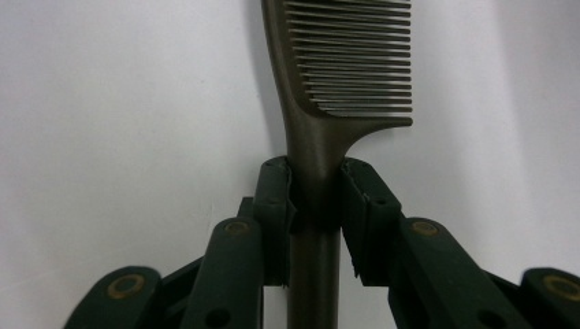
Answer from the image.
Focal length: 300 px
Measure how far the comb near (342, 69) and the surface at (398, 292) are from each other.
60 mm
How far off is the surface at (350, 181) from whoever took this picture?
81 mm
